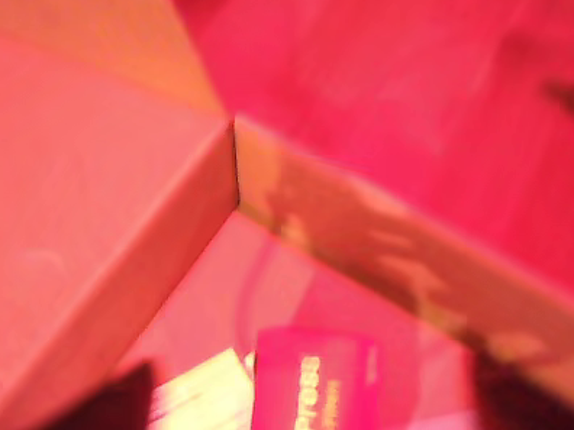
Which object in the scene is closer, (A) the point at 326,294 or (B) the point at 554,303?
(B) the point at 554,303

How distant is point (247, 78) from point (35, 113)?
0.114 m

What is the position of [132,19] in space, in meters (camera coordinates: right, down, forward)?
(-0.059, -0.075, 0.252)

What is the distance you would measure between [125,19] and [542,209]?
8.27 inches

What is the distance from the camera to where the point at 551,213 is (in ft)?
1.042

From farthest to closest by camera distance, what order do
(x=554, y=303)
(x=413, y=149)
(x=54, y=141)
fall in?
(x=413, y=149) → (x=54, y=141) → (x=554, y=303)

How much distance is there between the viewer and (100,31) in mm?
268

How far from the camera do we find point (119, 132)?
0.877 feet

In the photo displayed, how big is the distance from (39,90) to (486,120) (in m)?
0.218

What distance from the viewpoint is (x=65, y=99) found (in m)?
0.282

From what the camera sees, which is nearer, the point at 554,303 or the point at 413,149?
the point at 554,303

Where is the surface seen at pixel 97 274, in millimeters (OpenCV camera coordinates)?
(-67, 21, 233)

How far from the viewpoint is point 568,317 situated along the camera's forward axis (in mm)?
225

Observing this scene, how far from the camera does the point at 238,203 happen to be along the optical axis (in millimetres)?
311

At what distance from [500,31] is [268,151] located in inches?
7.20

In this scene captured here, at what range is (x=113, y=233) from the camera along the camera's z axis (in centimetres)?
24.1

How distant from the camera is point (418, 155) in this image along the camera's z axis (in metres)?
0.330

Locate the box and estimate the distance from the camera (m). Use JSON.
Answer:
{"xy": [239, 159], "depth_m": 0.282}
